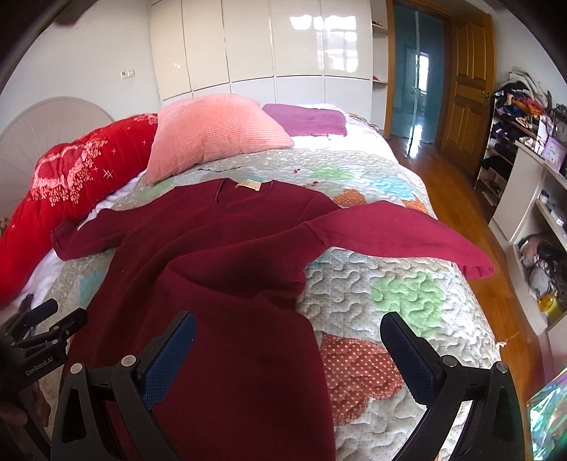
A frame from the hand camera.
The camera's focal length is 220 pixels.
Question: How far does the camera sit from the spot at pixel x=348, y=77?
Answer: ~132.4 cm

Question: How far does the camera sit from the spot at pixel x=439, y=276?
Answer: ~22.7 cm

Question: How far does the camera sit from the spot at pixel x=380, y=173?
Answer: ~41.9 cm

Question: How far does the camera sit from the spot at pixel x=396, y=218?
Answer: ~26.4 cm

Question: How far does the camera sit from the spot at pixel x=406, y=115?
Answer: ~203.5 cm

Question: How far does the camera sit from the spot at pixel x=203, y=144?
Answer: ~46.3 cm

Question: What's the distance to the spot at pixel x=312, y=98 from the camera position?
Answer: ~148.7 cm

Question: Roughly how far is the spot at pixel x=203, y=144 from the spot at pixel x=380, y=173 in the actual scene?
Answer: ~42.0 cm

